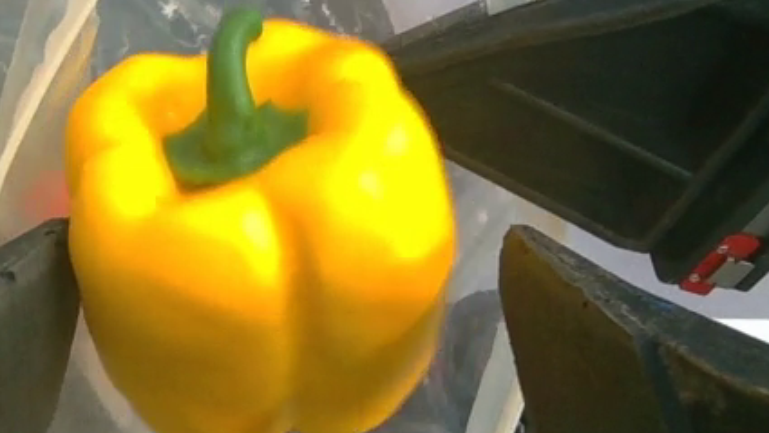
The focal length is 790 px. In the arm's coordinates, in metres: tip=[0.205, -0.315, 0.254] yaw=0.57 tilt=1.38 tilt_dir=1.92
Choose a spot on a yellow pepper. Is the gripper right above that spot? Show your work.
Yellow pepper: pixel (265, 205)
Going straight down, the gripper lands at: (288, 242)
Offset right in the picture ≈ -0.020 m
Offset up in the picture ≈ -0.001 m
Picture right, in the arm's axes = (cos(yaw), sin(yaw)) = (cos(0.57), sin(0.57)) = (0.842, 0.540)
Picture up, in the arm's axes = (-sin(yaw), cos(yaw)) = (-0.540, 0.842)
Move = offset right × picture right + offset up × picture up = -0.020 × (0.842, 0.540) + (-0.001) × (-0.540, 0.842) = (-0.016, -0.012) m
New position = tip + move = (0.205, -0.315) + (-0.016, -0.012) = (0.189, -0.327) m
Length of the move = √((-0.016)² + (-0.012)²) = 0.02000 m
Lined up (within 0.02 m)? 0.02000 ≥ 0.02, so no
